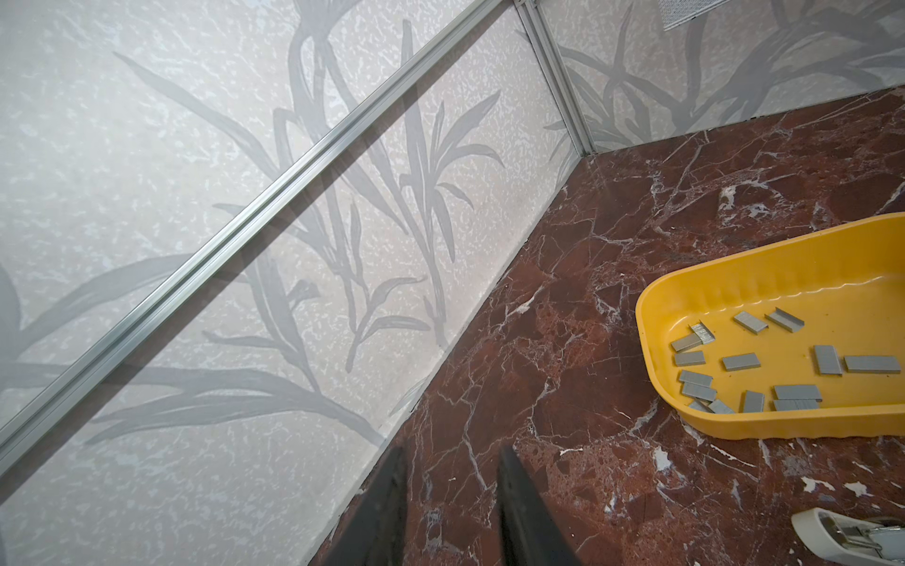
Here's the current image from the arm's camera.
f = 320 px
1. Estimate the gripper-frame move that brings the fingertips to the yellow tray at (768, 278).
Right 338 mm; down 59 mm; forward 235 mm.
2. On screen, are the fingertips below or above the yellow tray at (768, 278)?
Below.
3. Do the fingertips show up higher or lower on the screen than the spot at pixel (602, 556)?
Higher.
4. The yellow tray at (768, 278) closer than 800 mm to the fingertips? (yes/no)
Yes.
